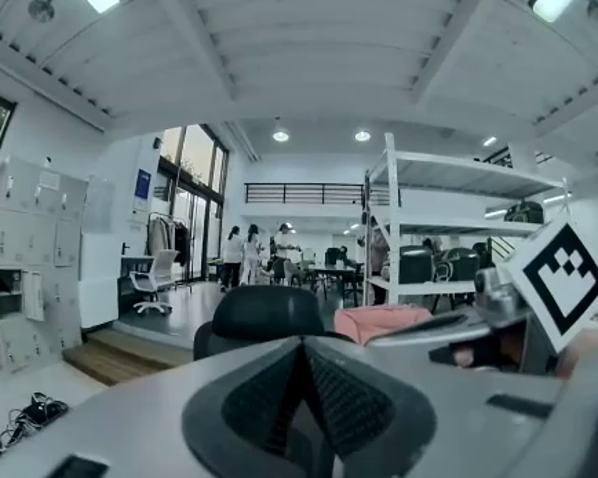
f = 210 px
the spot at pixel (385, 233) camera distance: 1.35 meters
farther target (the spot at pixel (185, 76), the spot at pixel (115, 211)): the spot at pixel (115, 211)
the spot at pixel (467, 328) distance from lens: 0.13 meters
straight-line distance the spot at pixel (185, 76) to the spot at pixel (115, 211): 2.14 meters
excess range of the spot at pixel (455, 126) relative to the spot at pixel (263, 294): 1.15 meters
